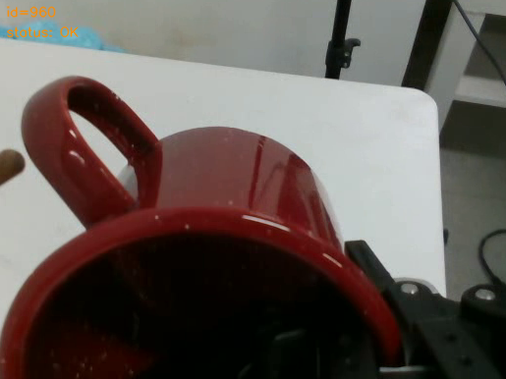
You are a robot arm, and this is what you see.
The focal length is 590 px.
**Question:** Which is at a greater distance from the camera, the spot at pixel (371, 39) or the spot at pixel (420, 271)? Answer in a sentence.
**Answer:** Of the pair the spot at pixel (371, 39) and the spot at pixel (420, 271), the one farther out is the spot at pixel (371, 39).

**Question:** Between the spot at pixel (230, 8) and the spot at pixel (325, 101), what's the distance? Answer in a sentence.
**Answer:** The 3D distance between the spot at pixel (230, 8) and the spot at pixel (325, 101) comes to 47.8 cm.

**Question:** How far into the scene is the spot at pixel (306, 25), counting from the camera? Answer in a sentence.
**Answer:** The distance between the lens and the spot at pixel (306, 25) is 106.0 cm.

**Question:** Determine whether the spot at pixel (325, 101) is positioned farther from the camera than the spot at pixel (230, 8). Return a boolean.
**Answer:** False

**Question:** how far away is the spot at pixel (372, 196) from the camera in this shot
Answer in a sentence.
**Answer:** The estimated depth of the spot at pixel (372, 196) from the camera is 56.2 cm.

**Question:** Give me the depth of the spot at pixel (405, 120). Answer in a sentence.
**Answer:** Measured from the camera, the spot at pixel (405, 120) is 63.0 cm away.

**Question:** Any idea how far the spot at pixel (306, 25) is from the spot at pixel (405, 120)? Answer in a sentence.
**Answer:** The actual distance between the spot at pixel (306, 25) and the spot at pixel (405, 120) is close to 48.6 cm.

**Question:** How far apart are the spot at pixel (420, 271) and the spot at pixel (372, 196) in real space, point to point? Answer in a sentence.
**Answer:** The segment joining the spot at pixel (420, 271) and the spot at pixel (372, 196) has a length of 8.8 cm.

